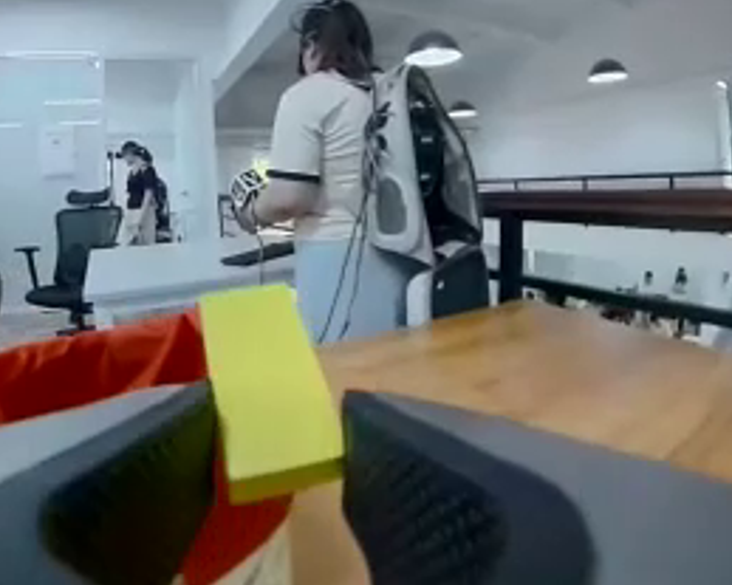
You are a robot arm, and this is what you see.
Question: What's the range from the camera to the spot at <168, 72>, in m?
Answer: Around 3.595 metres.

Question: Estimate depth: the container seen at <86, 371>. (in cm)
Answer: 26.1 centimetres from the camera.

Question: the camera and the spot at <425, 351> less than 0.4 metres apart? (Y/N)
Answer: N

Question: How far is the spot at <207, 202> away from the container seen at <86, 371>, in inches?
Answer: I'd say 164.9 inches.

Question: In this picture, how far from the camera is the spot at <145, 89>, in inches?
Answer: Close to 139.3 inches.

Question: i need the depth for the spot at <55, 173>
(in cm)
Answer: Roughly 305.7 centimetres.

